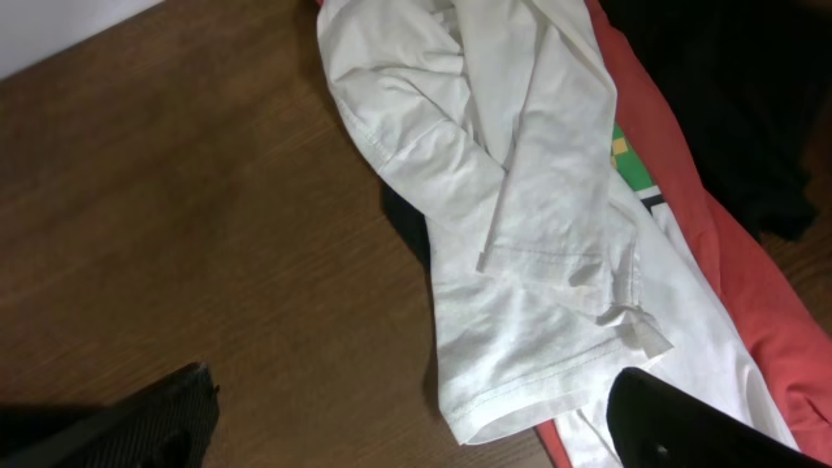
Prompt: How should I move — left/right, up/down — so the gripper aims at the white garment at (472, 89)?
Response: right 0.037 m, up 0.043 m

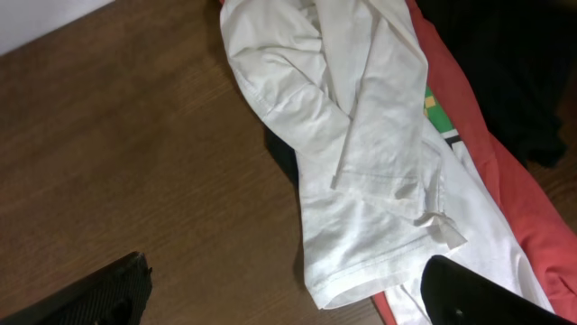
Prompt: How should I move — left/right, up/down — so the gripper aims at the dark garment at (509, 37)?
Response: right 0.233 m, up 0.063 m

